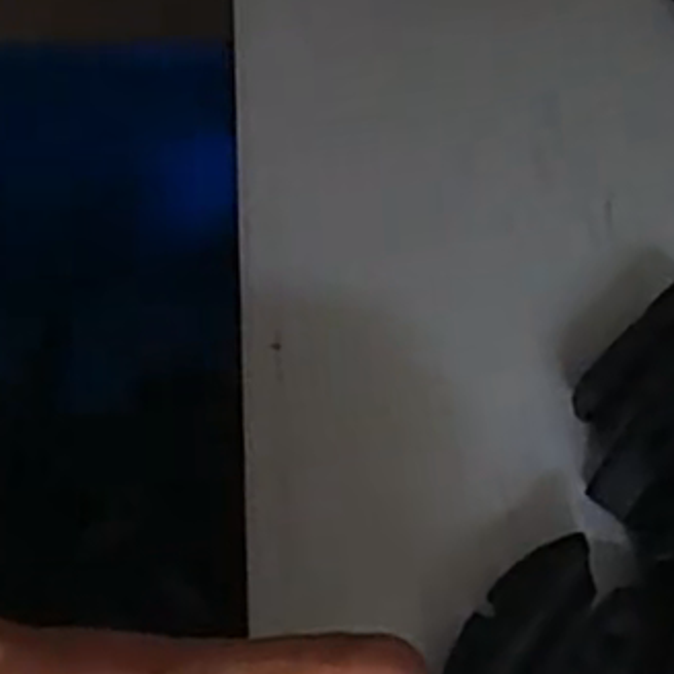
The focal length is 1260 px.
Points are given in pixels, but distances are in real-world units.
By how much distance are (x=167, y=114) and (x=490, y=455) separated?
2.150ft

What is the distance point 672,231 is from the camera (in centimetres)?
49.1

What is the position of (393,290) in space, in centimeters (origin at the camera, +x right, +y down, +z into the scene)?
(2.1, -1.7, 46.8)

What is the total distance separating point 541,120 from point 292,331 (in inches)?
5.89

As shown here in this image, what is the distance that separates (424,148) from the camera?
1.681 ft

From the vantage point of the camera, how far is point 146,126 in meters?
1.028

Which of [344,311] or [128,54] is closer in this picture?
[344,311]

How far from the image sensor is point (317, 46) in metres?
0.553

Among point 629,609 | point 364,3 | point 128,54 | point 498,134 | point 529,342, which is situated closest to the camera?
point 629,609

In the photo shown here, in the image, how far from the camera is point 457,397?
1.439 feet

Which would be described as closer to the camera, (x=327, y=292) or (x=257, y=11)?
(x=327, y=292)

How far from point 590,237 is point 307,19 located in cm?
17.3

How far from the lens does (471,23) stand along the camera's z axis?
1.868ft

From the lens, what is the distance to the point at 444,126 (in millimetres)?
522

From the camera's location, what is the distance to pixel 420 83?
54.0cm

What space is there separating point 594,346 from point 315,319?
0.100m

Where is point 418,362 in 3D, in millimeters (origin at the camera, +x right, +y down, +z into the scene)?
(29, 9, 447)

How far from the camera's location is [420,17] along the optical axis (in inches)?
22.64

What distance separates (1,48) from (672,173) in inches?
25.63

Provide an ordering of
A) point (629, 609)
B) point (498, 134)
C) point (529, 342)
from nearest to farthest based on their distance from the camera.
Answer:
point (629, 609)
point (529, 342)
point (498, 134)

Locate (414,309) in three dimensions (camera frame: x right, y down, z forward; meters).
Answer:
(0.028, -0.010, 0.461)

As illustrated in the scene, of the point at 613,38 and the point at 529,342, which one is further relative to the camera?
the point at 613,38

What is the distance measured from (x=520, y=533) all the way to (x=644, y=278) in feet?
0.379
